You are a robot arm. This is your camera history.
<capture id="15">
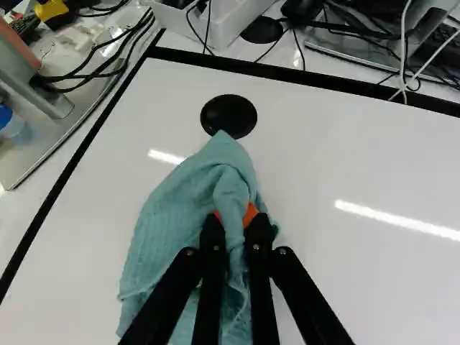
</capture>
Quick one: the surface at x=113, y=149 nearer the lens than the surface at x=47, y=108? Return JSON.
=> {"answer": true}
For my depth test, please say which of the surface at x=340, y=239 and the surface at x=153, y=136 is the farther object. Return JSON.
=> {"answer": "surface at x=153, y=136"}
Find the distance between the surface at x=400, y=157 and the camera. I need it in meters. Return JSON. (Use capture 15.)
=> {"answer_m": 0.241}
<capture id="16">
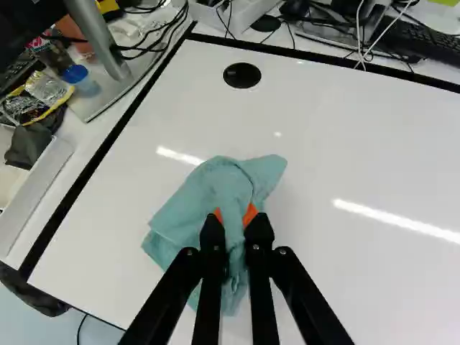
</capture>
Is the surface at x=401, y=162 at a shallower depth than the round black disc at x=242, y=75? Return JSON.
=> {"answer": true}
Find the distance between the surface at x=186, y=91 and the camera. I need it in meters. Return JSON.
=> {"answer_m": 0.384}
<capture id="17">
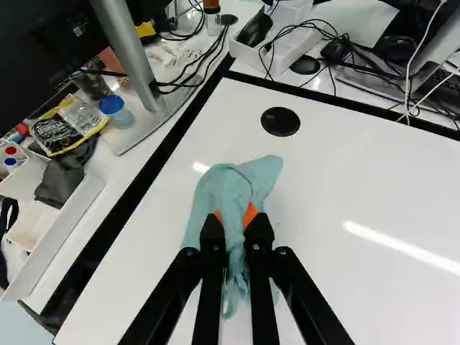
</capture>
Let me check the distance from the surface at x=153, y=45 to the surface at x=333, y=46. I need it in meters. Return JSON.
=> {"answer_m": 0.594}
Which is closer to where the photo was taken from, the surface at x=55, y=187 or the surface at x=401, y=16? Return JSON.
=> {"answer": "surface at x=55, y=187"}
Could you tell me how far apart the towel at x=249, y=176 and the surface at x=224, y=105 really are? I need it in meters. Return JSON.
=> {"answer_m": 0.315}
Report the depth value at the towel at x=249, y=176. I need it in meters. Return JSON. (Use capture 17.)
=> {"answer_m": 0.157}
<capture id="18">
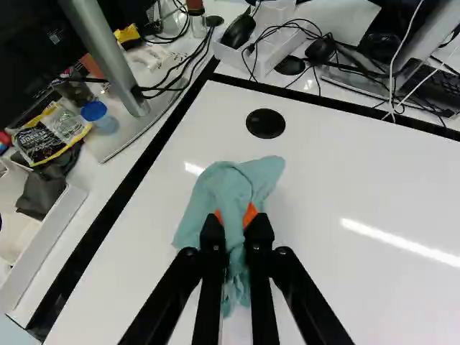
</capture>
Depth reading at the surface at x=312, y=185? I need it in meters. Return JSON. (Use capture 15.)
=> {"answer_m": 0.229}
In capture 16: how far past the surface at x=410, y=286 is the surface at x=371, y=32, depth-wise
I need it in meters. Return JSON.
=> {"answer_m": 0.167}
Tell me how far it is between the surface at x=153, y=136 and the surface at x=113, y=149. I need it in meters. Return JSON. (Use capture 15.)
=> {"answer_m": 0.060}
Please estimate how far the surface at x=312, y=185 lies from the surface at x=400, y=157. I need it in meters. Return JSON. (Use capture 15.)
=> {"answer_m": 0.139}
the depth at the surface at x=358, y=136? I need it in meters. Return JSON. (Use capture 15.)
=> {"answer_m": 0.255}
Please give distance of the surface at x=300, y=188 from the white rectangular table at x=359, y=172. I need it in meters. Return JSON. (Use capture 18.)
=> {"answer_m": 0.125}
